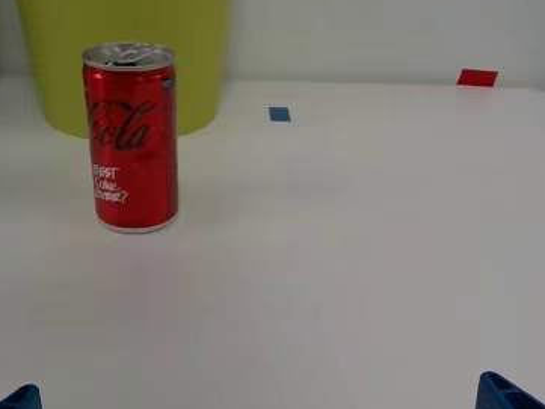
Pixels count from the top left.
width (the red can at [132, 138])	49 millimeters
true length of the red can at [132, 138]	110 millimeters
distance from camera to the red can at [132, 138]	328 millimeters
